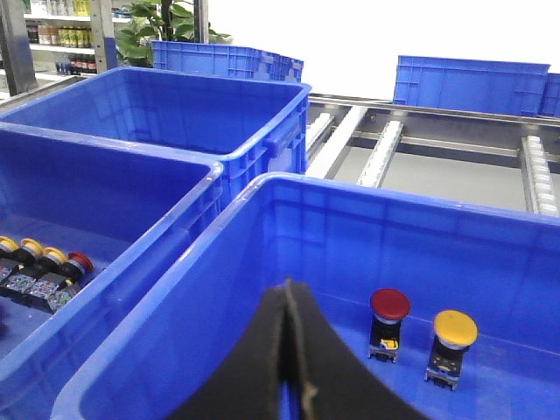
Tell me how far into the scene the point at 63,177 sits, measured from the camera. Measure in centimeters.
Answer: The point at 63,177 sits about 55.6 cm away.
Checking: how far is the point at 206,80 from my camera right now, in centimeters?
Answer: It's roughly 75.6 cm from the lens.
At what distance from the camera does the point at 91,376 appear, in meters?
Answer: Roughly 0.238 m.
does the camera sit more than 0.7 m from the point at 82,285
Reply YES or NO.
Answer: NO
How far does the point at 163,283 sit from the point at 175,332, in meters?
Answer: About 0.039 m.
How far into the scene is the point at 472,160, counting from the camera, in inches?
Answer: Maybe 36.9 in.
